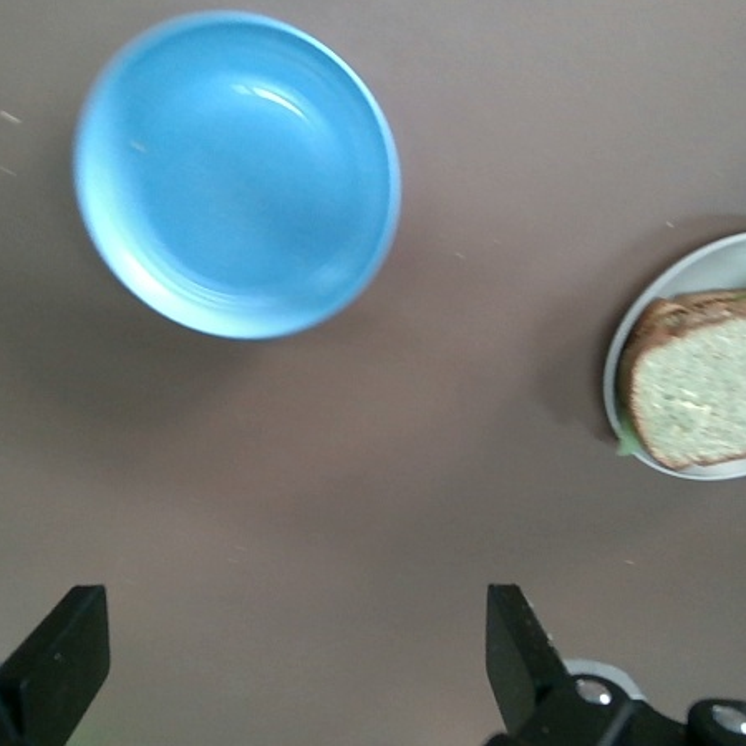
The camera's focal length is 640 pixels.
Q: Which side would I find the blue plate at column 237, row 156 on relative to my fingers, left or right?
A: left
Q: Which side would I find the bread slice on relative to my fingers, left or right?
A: right
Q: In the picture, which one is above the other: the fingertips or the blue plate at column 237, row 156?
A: the blue plate at column 237, row 156
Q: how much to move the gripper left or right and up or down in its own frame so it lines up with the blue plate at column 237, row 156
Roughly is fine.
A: left by 6cm, then up by 17cm
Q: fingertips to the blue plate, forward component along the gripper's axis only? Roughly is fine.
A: 26cm
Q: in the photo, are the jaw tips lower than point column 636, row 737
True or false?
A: false
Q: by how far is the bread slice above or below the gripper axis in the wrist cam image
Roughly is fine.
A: up by 3cm
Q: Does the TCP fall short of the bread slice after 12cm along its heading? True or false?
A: true
